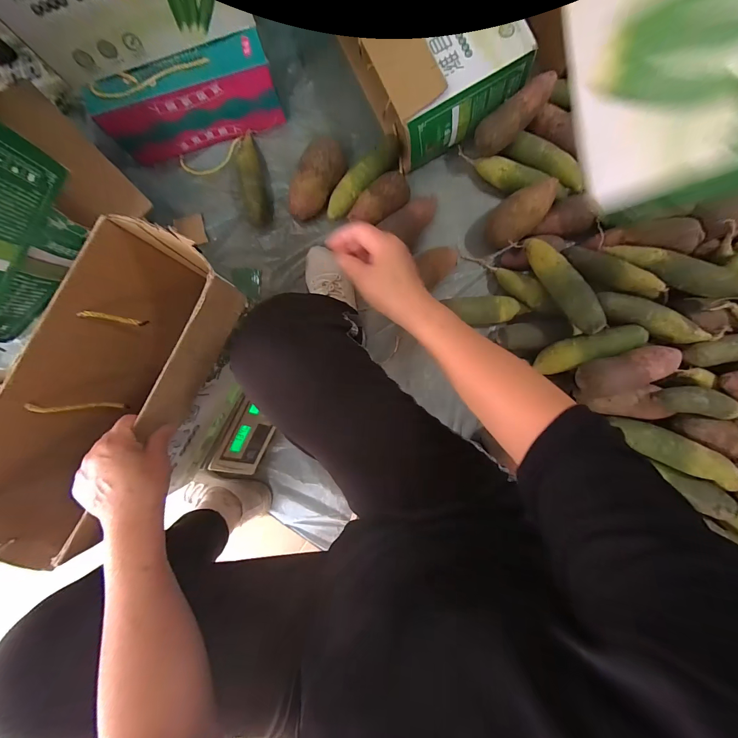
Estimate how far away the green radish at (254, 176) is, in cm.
68.8
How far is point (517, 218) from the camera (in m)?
0.635
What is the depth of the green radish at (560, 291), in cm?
61.6
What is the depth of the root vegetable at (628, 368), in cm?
57.2
